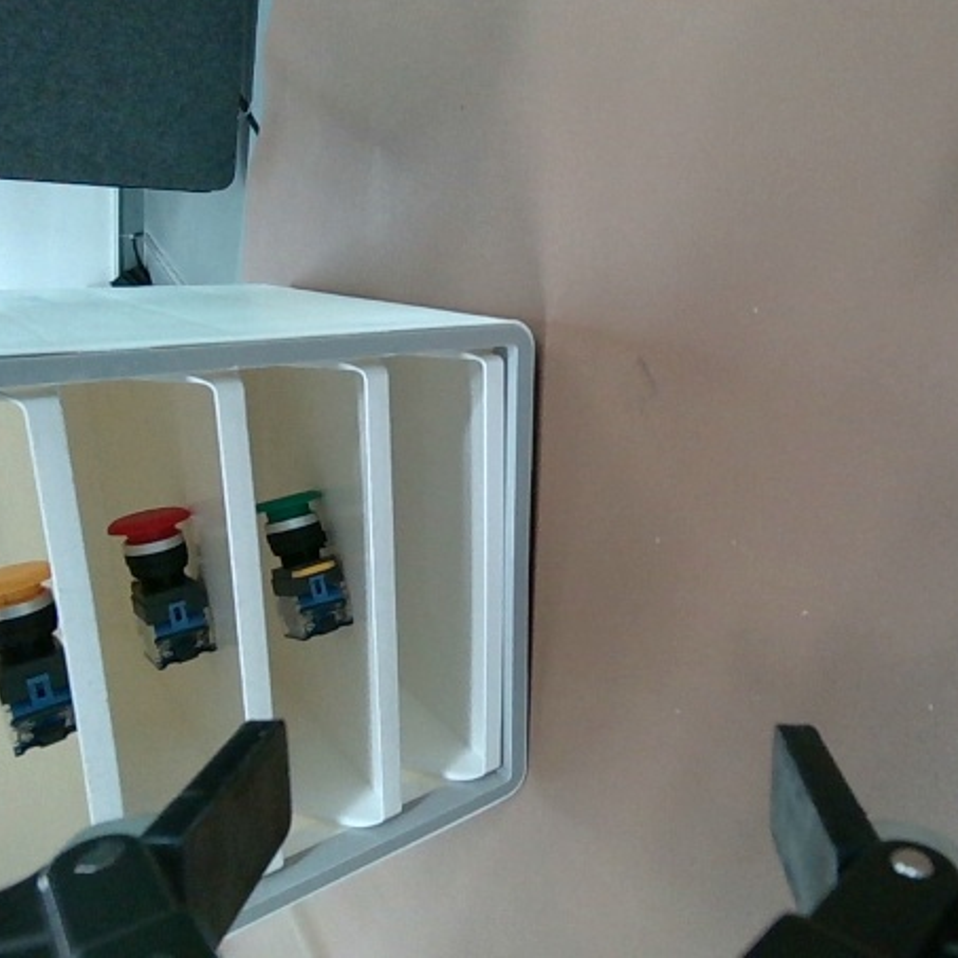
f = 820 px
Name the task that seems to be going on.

Sorting push-button switches into compartments

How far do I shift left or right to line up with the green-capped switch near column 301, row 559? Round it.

14 cm to the left.

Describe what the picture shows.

A black two-fingered gripper is over a brownish surface beside a white divided bin holding push-button switches with orange, red and green caps in separate compartments.

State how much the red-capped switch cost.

The photo doesn't show what the red-capped switch cost, so I can't tell.

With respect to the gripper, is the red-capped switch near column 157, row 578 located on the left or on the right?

Left.

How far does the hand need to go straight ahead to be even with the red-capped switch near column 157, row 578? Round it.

Approximately 25 cm.

